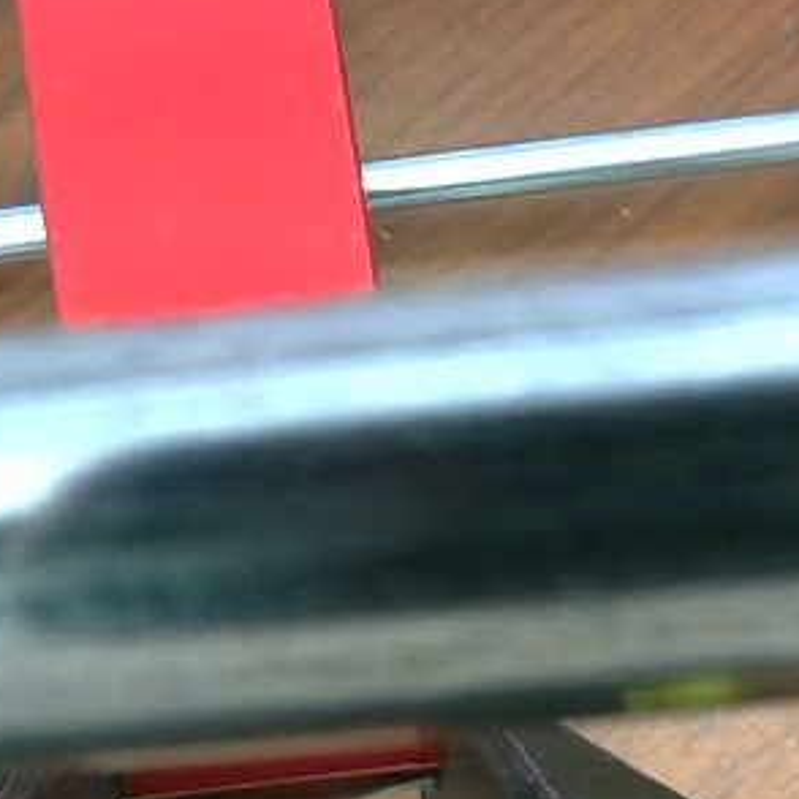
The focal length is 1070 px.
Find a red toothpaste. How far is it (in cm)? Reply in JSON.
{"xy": [186, 101], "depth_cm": 13.1}
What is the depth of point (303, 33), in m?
0.132
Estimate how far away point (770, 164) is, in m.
0.207
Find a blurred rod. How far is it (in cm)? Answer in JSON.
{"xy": [264, 512], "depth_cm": 6.6}
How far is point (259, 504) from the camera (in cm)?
6.6
